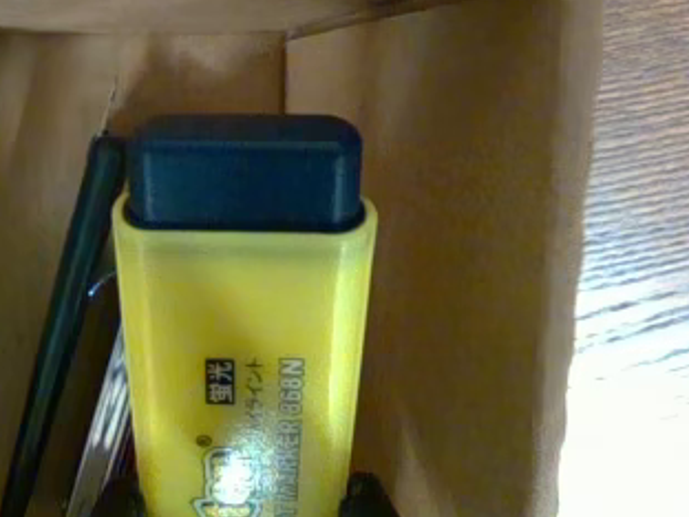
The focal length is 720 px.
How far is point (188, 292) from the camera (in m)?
0.074
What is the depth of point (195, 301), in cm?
7.4
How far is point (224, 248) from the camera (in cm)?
7.2
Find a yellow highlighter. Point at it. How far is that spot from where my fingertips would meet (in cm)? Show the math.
Where the fingertips would meet: at (244, 512), depth ≈ 9.5 cm
Yellow highlighter: at (241, 213), depth ≈ 7.1 cm
Ahead = object depth − fingertip depth = 7.1 − 9.5 = -2.4 cm
Right of the fingertips ≈ 0.0 cm
Down from the fingertips ≈ -3.8 cm
Total distance = √(ahead² + right² + down²) = √((-2.4)² + 0.0² + (-3.8)²) = 4.5 cm
